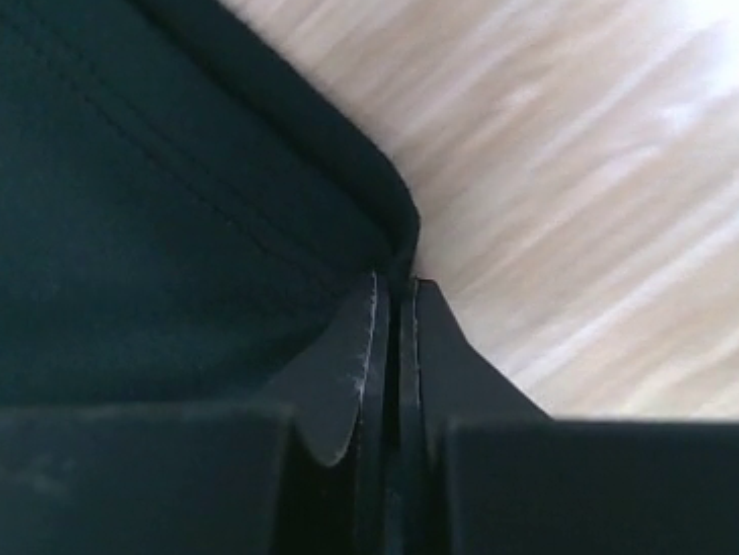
> the depth at the point at column 669, row 294, in cm? No need to be exact. Answer in JSON.
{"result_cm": 15}
> So how far is the point at column 185, row 165 from the point at column 673, row 329, in cm? No need to be exact. Answer in JSON.
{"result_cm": 10}
> how far away is the point at column 541, row 353 from the camera in this shot
In cm, please. No need to be exact. Answer in JSON.
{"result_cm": 16}
